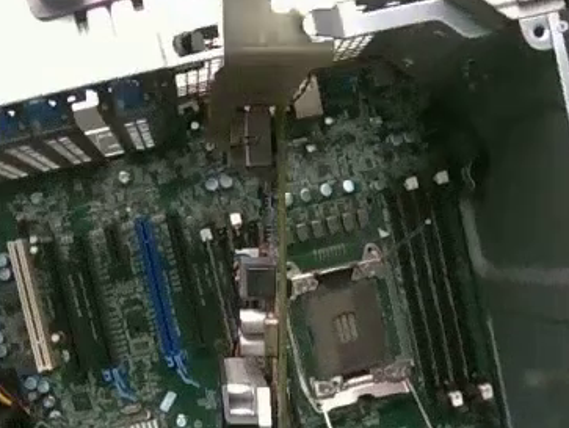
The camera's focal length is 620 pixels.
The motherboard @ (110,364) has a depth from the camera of 39 cm.
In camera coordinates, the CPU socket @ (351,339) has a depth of 41 cm.
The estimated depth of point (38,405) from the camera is 38 cm.
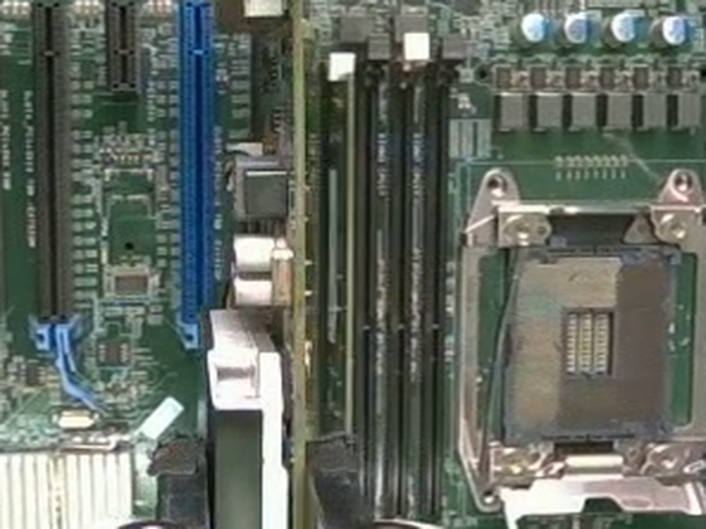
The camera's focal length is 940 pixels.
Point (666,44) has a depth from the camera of 28 cm.
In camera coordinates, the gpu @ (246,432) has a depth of 14 cm.
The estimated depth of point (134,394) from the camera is 27 cm.
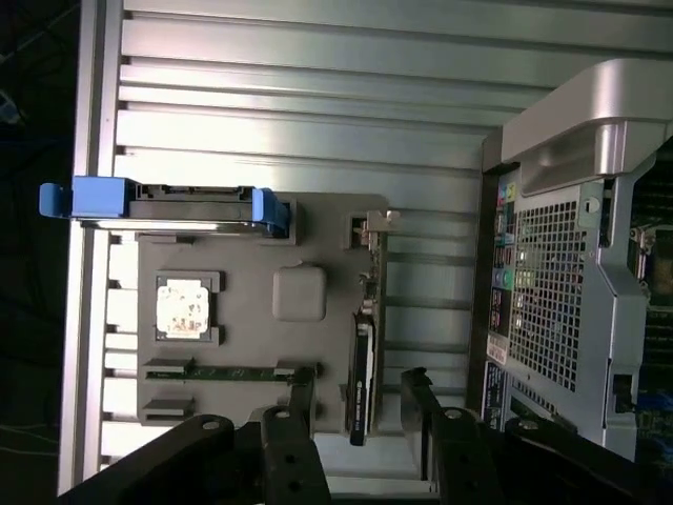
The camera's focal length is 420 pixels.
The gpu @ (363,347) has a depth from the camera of 29 cm.
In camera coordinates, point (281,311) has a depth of 23 cm.
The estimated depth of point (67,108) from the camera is 118 cm.
